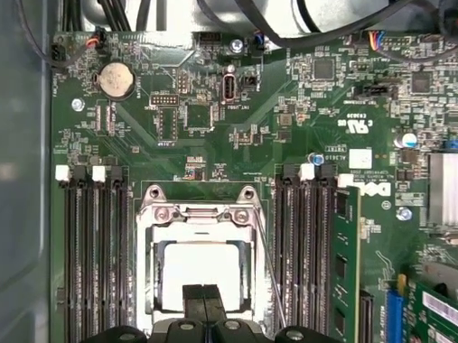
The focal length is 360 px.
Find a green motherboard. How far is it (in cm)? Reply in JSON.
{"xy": [330, 129], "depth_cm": 21.2}
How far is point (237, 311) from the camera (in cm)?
20.6
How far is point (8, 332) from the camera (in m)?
0.172
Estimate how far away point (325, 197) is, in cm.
20.6
